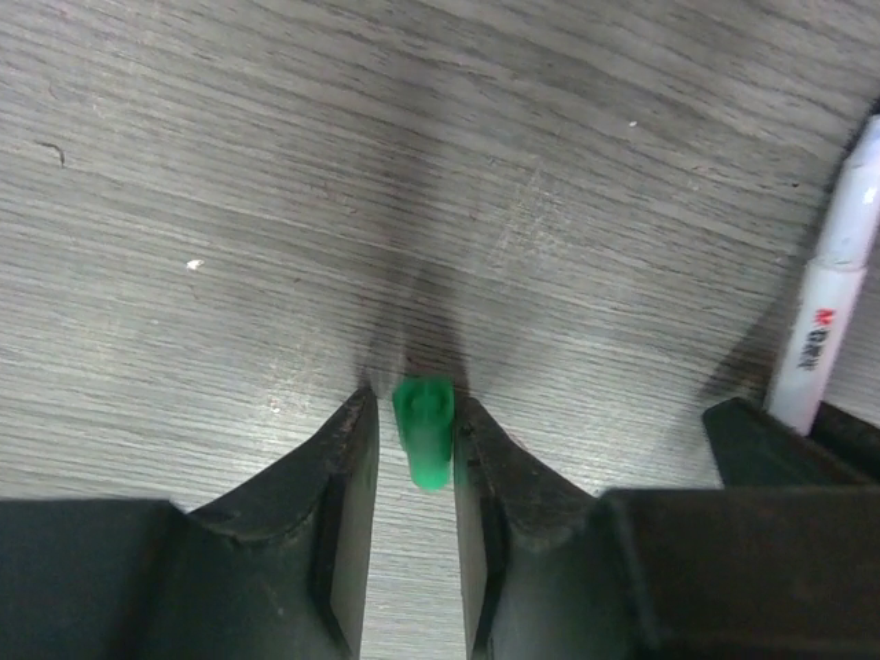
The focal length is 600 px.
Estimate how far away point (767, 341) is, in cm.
14.5
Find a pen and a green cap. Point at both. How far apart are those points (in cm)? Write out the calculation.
Pen: pixel (836, 268), depth ≈ 12.1 cm
Green cap: pixel (424, 395), depth ≈ 14.3 cm
Difference across the image ≈ 9.0 cm
Depth difference = 14.3 − 12.1 = 2.2 cm
Total distance = √(difference across the image² + depth difference²) = √(9.0² + 2.2²) = 9.3 cm
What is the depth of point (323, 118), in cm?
10.3
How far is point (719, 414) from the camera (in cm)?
14.9
